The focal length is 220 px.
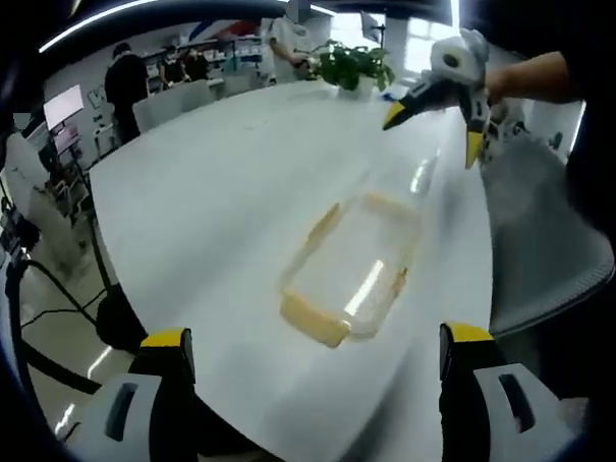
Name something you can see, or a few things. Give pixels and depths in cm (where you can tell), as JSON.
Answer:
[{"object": "clear lid", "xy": [424, 174]}, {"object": "grey mesh chair", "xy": [540, 229]}, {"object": "potted plant", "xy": [351, 64], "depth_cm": 71.4}, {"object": "white table", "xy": [219, 188], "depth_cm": 33.6}, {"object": "clear plastic container", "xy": [348, 270]}]

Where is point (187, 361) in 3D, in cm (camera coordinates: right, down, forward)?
(-5.3, 5.7, 7.0)

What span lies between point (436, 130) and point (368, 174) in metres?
0.484

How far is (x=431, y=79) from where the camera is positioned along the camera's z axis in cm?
21.9

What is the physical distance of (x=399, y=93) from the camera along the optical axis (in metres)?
1.108

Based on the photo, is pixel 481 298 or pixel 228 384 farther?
pixel 481 298

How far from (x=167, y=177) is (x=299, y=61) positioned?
4.887ft

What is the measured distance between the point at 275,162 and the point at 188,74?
13.849 feet

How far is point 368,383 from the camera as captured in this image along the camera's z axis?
144mm

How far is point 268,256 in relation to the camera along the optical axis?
240mm

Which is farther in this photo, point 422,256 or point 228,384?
point 422,256

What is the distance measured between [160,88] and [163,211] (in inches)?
172.02

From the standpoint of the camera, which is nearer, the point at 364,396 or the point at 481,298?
the point at 364,396

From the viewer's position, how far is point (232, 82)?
207.7 cm

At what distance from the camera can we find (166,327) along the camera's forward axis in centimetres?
17.4

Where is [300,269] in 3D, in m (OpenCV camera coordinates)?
(-0.008, 0.041, 0.228)

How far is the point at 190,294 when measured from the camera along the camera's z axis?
0.203m

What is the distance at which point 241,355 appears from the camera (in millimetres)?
163
